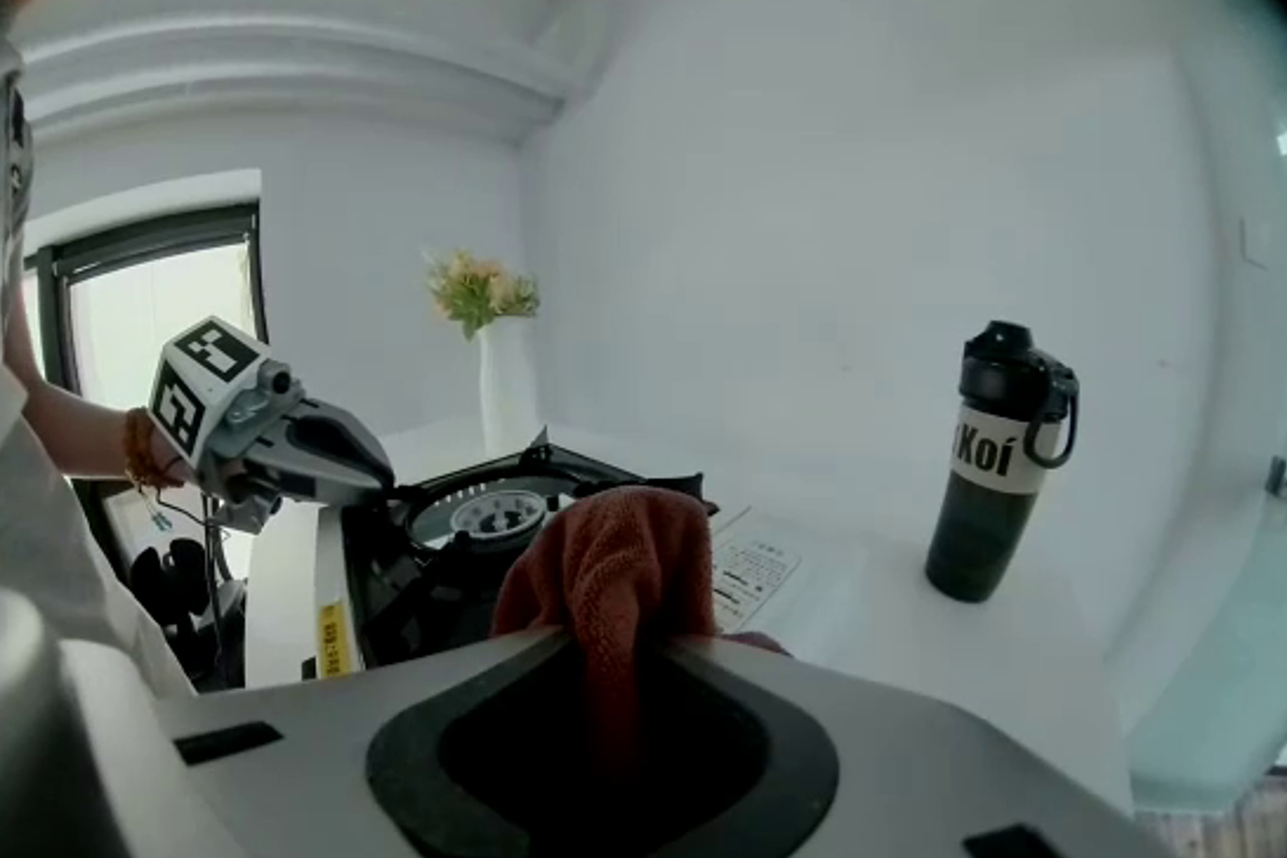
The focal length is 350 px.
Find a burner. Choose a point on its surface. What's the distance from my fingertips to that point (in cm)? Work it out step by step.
Where the fingertips would meet: at (587, 620), depth ≈ 10.7 cm
Burner: at (493, 515), depth ≈ 25.5 cm
Forward = object depth − fingertip depth = 25.5 − 10.7 = 14.8 cm
Right of the fingertips ≈ -7.9 cm
Down from the fingertips ≈ -0.8 cm
Straight-line distance = √(forward² + right² + down²) = √(14.8² + (-7.9)² + (-0.8)²) = 16.8 cm
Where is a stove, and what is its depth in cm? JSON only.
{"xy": [408, 540], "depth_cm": 21.5}
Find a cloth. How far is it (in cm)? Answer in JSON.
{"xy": [644, 578], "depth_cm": 10.1}
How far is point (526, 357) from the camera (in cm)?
56.8
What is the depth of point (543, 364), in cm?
154.5
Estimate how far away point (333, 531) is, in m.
0.222
